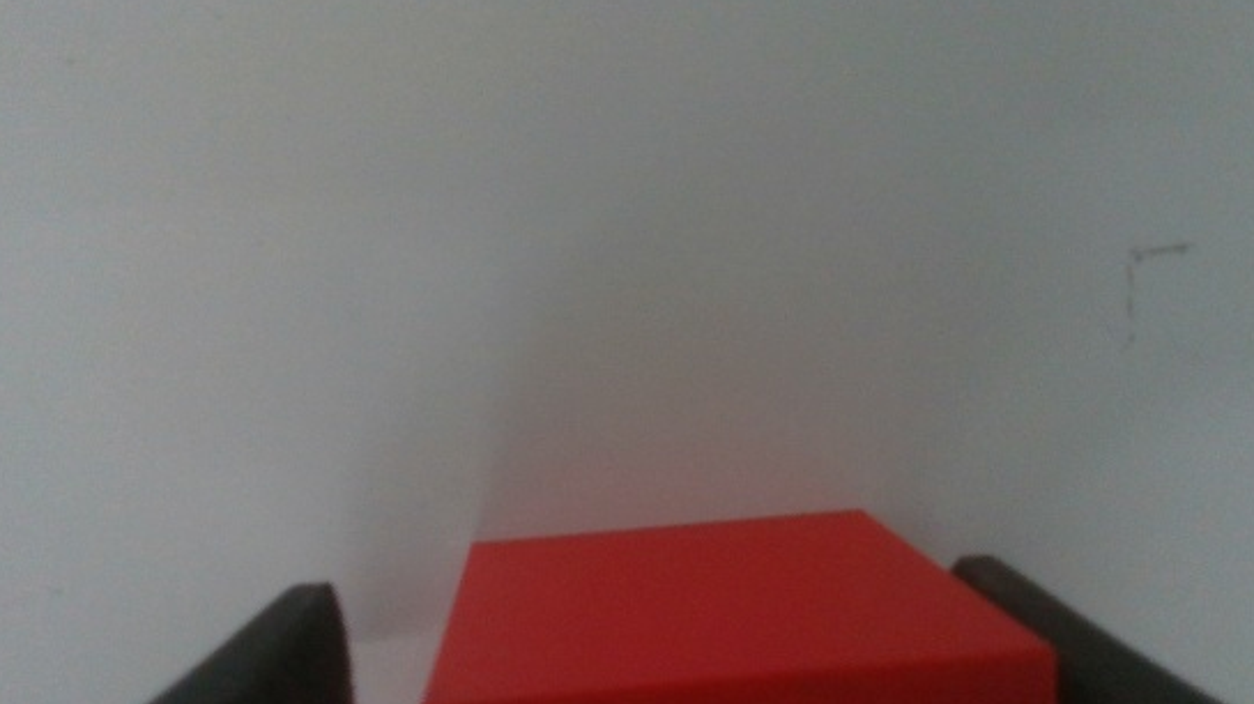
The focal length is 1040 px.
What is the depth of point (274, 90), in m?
0.140
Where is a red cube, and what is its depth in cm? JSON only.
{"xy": [732, 649], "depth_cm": 9.7}
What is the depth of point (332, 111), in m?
0.141
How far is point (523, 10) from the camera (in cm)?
14.0
